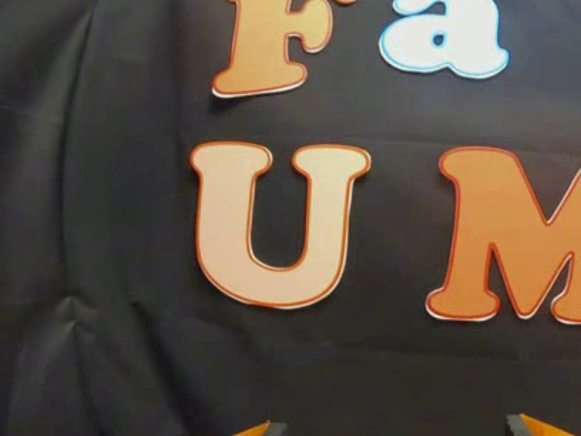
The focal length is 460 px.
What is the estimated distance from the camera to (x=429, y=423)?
65.3 cm

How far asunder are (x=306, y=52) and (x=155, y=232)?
1.479 ft

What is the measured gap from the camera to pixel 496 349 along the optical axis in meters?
0.633

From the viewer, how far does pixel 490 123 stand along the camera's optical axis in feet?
2.173

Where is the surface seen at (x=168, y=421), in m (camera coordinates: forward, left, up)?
(0.808, 0.263, -0.449)

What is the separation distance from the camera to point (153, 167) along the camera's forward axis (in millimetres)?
816

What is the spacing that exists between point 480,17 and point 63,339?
0.992 meters

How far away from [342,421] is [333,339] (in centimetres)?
16.6

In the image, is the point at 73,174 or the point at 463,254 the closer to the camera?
the point at 463,254

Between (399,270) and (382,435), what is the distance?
0.324 meters

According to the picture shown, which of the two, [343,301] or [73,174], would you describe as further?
[73,174]

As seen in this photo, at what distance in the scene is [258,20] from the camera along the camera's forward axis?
0.789 metres

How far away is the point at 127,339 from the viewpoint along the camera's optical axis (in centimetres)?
80.5

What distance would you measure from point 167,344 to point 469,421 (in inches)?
21.75

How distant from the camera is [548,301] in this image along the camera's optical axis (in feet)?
2.029

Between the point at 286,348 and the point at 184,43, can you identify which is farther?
the point at 184,43

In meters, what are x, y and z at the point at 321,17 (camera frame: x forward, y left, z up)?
(0.761, -0.040, 0.414)

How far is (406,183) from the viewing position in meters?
0.688

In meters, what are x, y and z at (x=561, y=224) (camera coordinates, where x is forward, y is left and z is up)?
(0.616, -0.418, -0.010)

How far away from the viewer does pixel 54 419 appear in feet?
2.174

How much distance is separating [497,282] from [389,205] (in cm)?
21.9
